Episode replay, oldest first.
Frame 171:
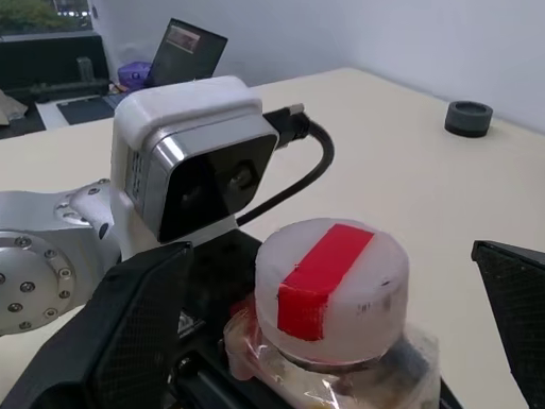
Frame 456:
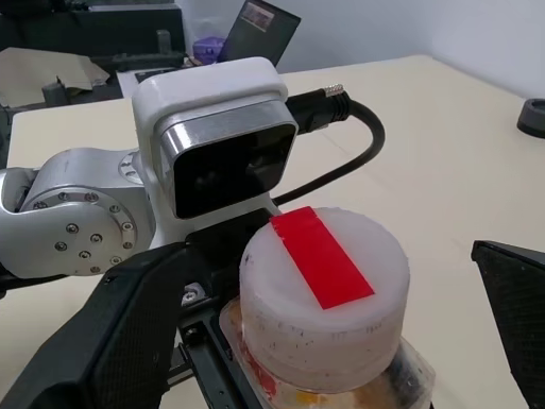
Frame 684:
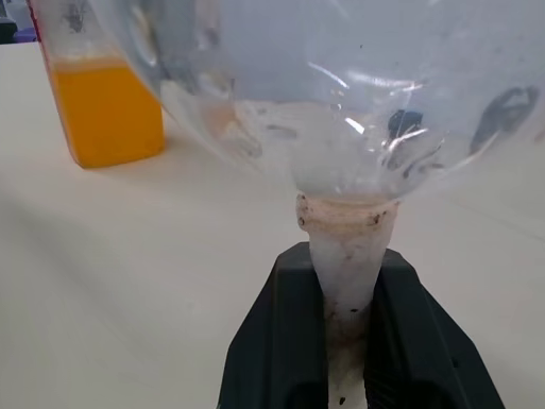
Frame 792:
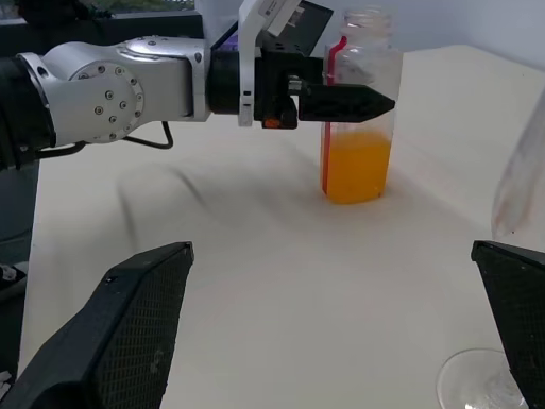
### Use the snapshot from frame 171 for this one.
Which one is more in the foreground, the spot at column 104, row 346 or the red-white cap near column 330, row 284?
That would be the spot at column 104, row 346.

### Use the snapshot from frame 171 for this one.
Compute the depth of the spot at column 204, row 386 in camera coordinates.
The depth is 0.135 meters.

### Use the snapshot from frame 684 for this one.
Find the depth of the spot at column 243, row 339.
It's roughly 0.065 meters from the lens.

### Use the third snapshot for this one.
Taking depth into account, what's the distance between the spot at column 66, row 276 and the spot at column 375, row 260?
I'd say 0.139 meters.

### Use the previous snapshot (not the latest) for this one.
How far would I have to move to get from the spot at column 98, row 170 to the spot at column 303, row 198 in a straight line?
Estimated: 0.212 meters.

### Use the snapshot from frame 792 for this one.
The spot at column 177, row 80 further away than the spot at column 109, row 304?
Yes

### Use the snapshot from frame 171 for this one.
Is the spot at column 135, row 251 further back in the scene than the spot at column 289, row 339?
Yes

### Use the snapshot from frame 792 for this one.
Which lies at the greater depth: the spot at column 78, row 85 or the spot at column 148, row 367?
My answer is the spot at column 78, row 85.

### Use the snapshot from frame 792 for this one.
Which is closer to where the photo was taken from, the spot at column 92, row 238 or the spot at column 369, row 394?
Pretty sure it's the spot at column 369, row 394.

